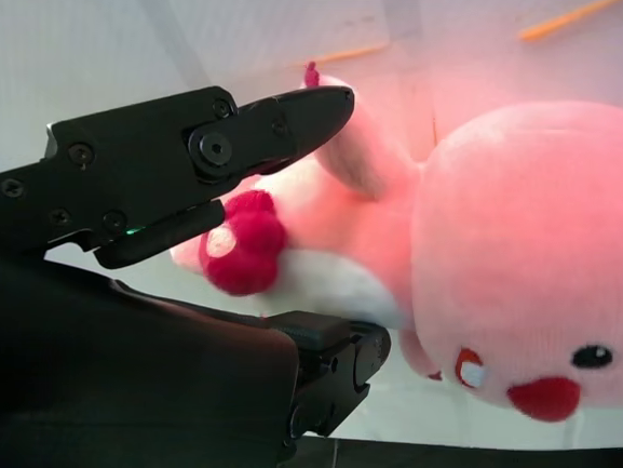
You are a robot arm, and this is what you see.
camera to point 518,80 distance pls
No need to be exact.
16 centimeters
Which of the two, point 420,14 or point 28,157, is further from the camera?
point 28,157
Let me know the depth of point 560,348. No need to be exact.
12 centimeters
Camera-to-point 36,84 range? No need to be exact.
19 centimeters
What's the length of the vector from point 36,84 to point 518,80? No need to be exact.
21 centimeters
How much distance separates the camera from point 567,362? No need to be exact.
12 centimeters
